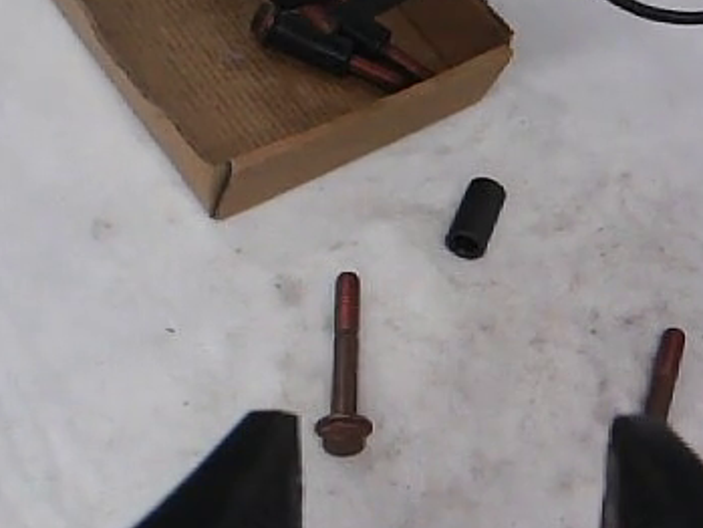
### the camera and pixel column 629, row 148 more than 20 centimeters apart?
yes

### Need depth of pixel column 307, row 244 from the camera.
41.0 centimeters

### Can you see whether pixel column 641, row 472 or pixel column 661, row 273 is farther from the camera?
pixel column 661, row 273

